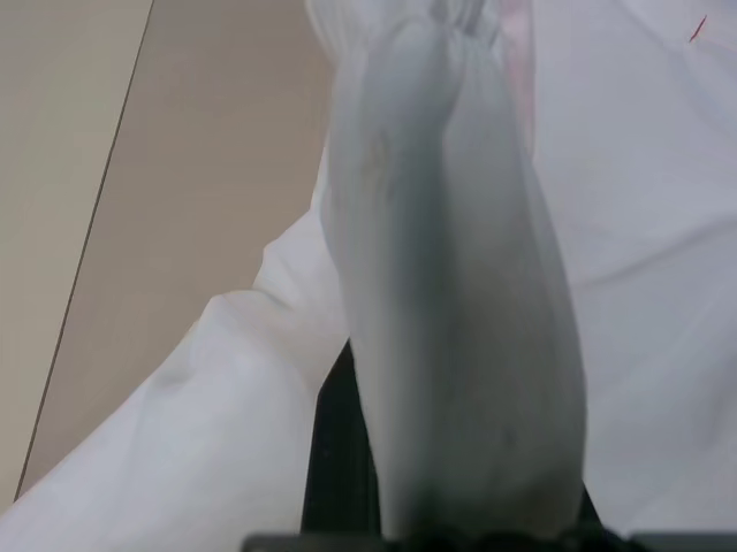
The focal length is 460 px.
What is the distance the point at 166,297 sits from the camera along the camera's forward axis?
232 mm

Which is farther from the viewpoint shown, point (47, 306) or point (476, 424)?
point (47, 306)

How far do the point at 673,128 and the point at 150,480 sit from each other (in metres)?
0.277

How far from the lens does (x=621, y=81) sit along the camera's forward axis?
234mm

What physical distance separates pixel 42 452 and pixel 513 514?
23.9cm

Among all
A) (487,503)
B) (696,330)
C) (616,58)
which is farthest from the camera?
(616,58)

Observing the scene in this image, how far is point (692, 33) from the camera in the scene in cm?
24.1

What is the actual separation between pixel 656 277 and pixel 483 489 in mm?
172

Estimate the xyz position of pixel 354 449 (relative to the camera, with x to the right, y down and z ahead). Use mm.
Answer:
(-2, 26, 69)

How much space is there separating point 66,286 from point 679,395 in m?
0.306

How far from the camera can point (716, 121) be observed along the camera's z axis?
0.709ft

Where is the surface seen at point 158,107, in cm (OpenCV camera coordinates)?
(-13.3, -10.8, 29.0)

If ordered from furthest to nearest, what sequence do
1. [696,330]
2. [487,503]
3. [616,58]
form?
[616,58]
[696,330]
[487,503]

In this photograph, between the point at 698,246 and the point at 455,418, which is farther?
the point at 698,246

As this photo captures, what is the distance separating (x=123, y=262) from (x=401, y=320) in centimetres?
20.7

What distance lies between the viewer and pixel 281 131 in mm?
252

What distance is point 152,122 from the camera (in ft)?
0.935

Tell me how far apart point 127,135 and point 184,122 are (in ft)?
0.132

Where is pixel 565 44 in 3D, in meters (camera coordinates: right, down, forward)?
(0.109, -0.126, 0.245)

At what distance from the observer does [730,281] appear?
0.194 metres

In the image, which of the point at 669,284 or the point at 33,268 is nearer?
the point at 669,284

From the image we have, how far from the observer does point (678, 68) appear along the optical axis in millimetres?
233

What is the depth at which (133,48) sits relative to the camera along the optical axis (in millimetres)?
322
